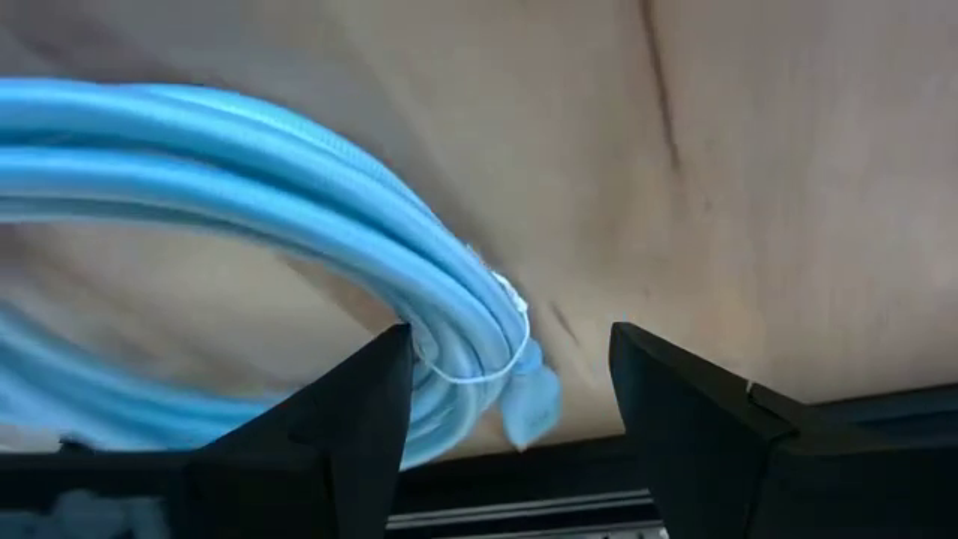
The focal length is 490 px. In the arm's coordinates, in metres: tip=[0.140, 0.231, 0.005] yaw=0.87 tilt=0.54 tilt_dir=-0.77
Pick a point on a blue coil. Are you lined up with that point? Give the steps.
Blue coil: at (256, 225)
Spot straight below the gripper: (523, 302)
Offset right in the image: about -0.050 m
Offset up in the image: about 0.034 m
Image right, in the arm's axes = (cos(yaw), sin(yaw)) = (cos(0.87), sin(0.87)) = (0.645, 0.764)
Image up, in the arm's axes = (-sin(yaw), cos(yaw)) = (-0.764, 0.645)
Move = offset right * image right + offset up * image up = -0.050 * (0.645, 0.764) + 0.034 * (-0.764, 0.645) = (-0.058, -0.016) m
New position = tip + move = (0.140, 0.231) + (-0.058, -0.016) = (0.082, 0.215) m
Distance to move = sqrt((-0.058)^2 + (-0.016)^2) = 0.060 m
Lined up (within 0.02 m)? 0.060 >= 0.02, so no
